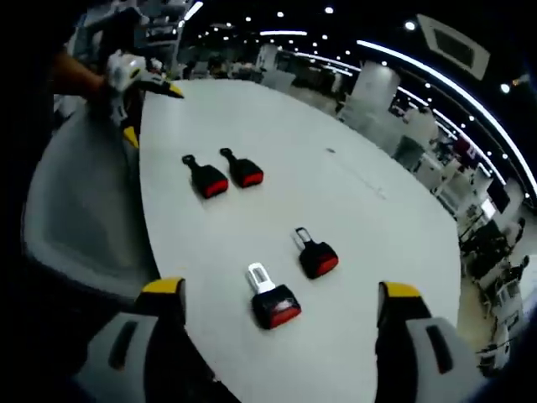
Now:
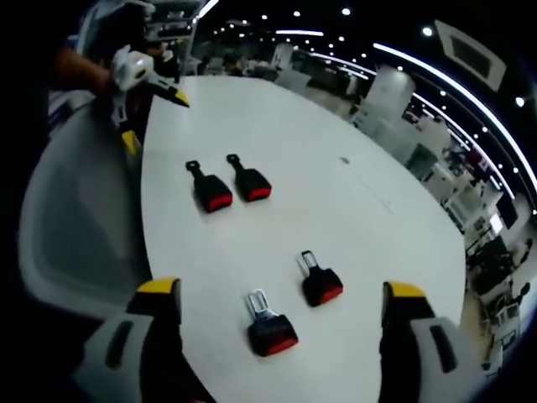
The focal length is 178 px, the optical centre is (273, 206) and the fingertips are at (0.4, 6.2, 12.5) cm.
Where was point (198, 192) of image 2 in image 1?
[195, 180]
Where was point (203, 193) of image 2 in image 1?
[200, 181]
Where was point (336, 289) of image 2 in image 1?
[331, 260]
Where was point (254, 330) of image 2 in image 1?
[257, 302]
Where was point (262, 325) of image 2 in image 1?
[264, 296]
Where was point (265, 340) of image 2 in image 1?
[269, 312]
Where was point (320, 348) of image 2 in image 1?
[323, 317]
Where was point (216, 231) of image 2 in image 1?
[213, 215]
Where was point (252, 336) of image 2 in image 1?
[255, 308]
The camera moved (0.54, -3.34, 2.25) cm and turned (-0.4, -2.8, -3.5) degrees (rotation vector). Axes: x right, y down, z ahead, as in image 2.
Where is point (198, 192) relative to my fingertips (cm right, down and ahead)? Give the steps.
Match in image 1: (195, 180)
Lens distortion: too large to triangulate
Estimated depth ~ 28.6 cm
Right of the camera ~ -12.9 cm
Down from the camera ~ -2.4 cm
Offset = (right, down, depth) - fingertips = (-12.9, -2.4, 28.6) - (0.4, 6.2, 12.5) = (-13.3, -8.6, 16.1) cm
If I closed now, would that point be between the fingertips? no
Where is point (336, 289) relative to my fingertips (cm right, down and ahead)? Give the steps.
Match in image 1: (331, 260)
Lens distortion: too large to triangulate
Estimated depth ~ 22.3 cm
Right of the camera ~ 8.9 cm
Down from the camera ~ 11.8 cm
Offset = (right, down, depth) - fingertips = (8.9, 11.8, 22.3) - (0.4, 6.2, 12.5) = (8.5, 5.6, 9.8) cm
If I closed now, would that point be between the fingertips? no
